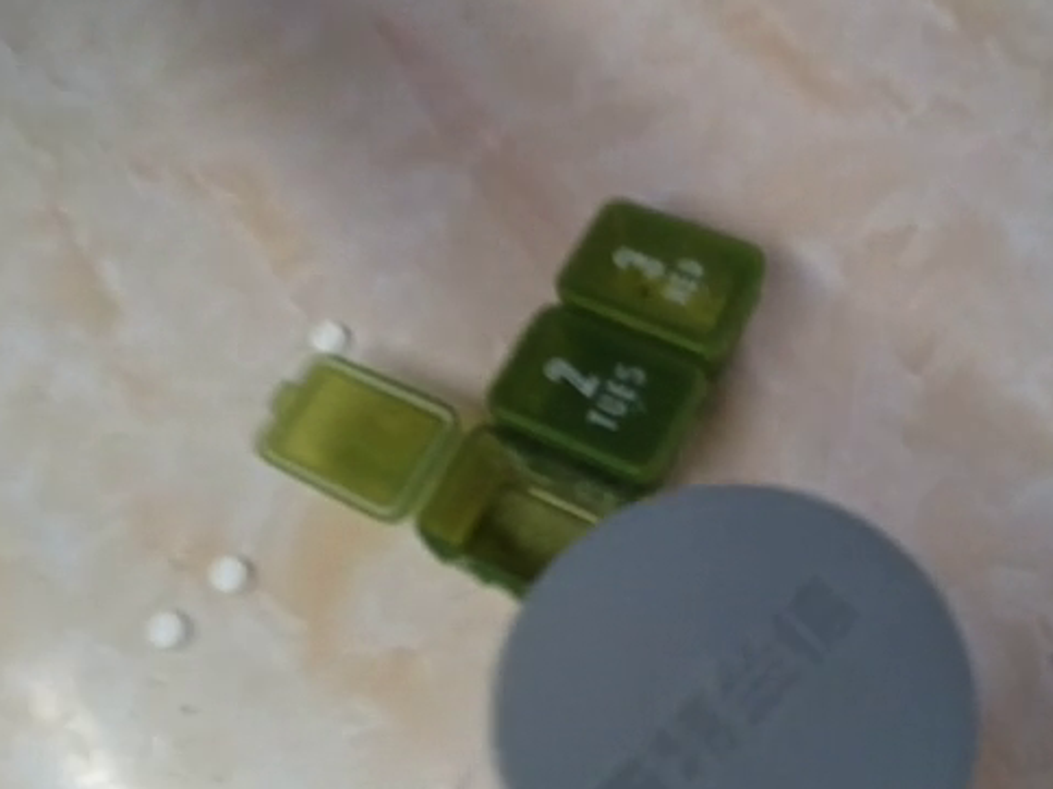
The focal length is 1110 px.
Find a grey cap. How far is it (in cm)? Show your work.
Position in the image: (735, 687)
Endpoints: (500, 676), (971, 676)
Apparent size = 971 - 500 = 471 px
Real size: about 4.9 cm
Distance from the camera = focal length * real size / apparent size = 1110 * 4.9 / 471 = 11.5 cm
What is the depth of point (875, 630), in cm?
11.3
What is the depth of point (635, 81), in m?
0.30
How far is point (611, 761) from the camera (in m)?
0.11
